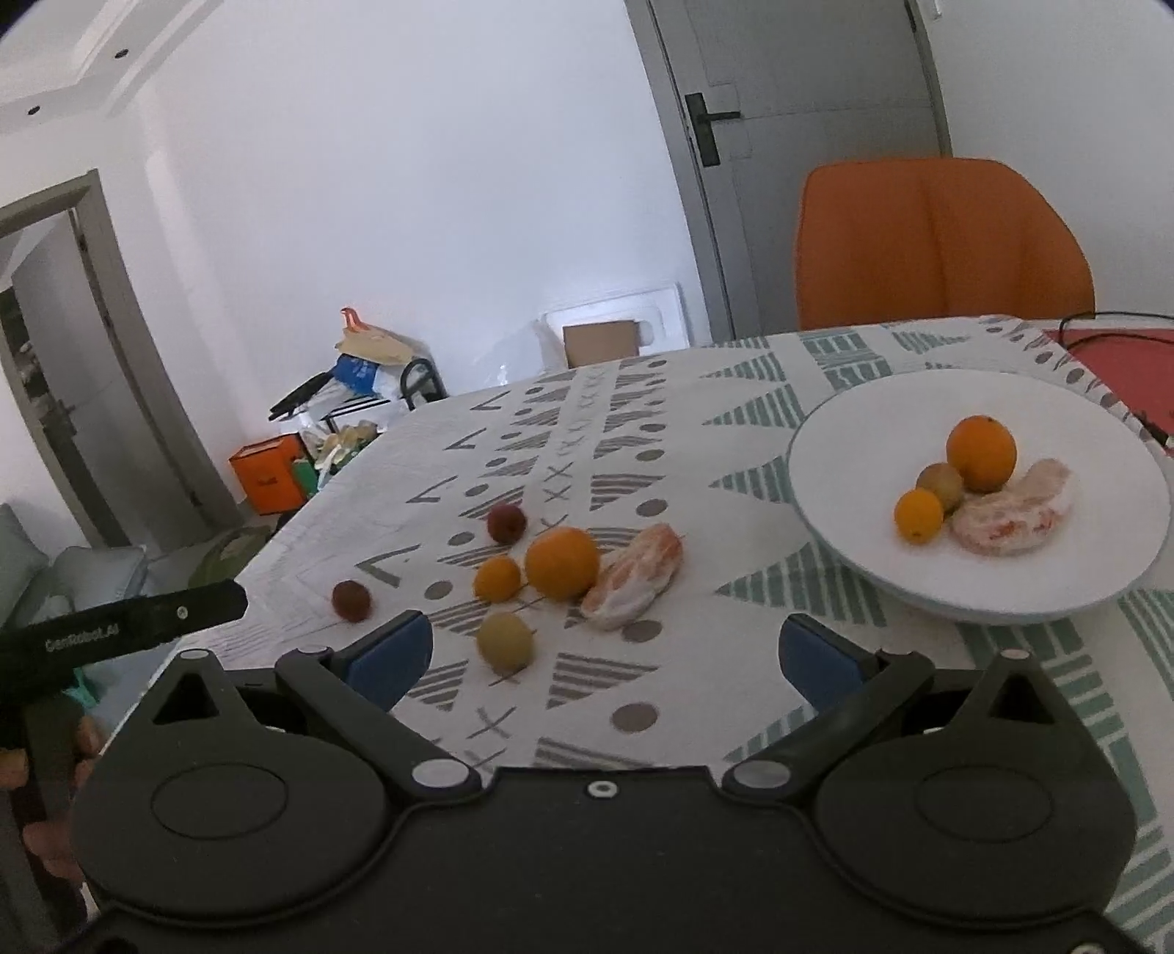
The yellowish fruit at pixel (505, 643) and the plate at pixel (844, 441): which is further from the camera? The plate is the more distant one.
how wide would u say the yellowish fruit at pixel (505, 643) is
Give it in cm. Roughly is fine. I'd estimate 3cm.
